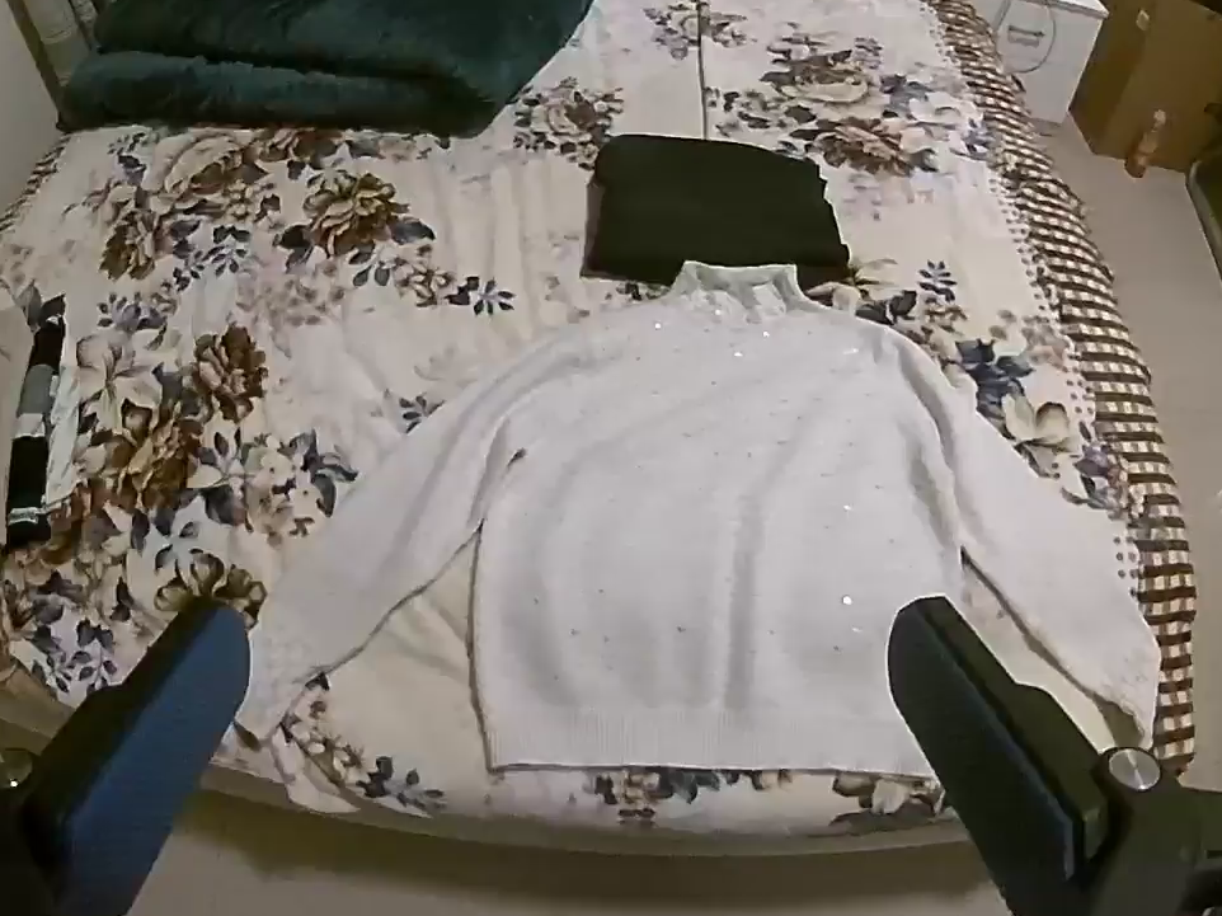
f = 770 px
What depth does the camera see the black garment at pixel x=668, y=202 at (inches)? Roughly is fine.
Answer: Roughly 36 in from the viewpoint.
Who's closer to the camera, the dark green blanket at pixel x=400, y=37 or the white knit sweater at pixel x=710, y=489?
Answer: The white knit sweater sits closer.
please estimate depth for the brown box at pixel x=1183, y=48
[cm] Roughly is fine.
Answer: Roughly 138 cm.
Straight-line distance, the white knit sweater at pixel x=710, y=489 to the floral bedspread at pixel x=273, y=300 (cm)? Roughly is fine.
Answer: About 57 cm.
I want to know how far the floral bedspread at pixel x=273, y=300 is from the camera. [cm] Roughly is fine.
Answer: About 91 cm.
